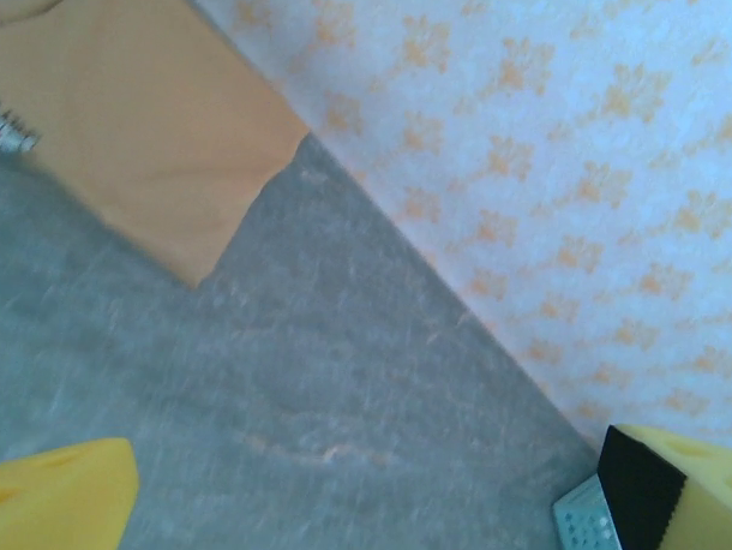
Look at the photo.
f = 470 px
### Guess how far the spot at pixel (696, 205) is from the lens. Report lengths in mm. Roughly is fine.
Depth: 446 millimetres.

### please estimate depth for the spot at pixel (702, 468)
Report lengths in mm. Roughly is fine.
The depth is 73 millimetres.

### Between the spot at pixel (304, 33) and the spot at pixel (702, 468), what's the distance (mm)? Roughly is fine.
roughly 504 millimetres

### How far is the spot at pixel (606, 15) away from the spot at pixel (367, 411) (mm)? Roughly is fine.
Best guess: 407 millimetres.

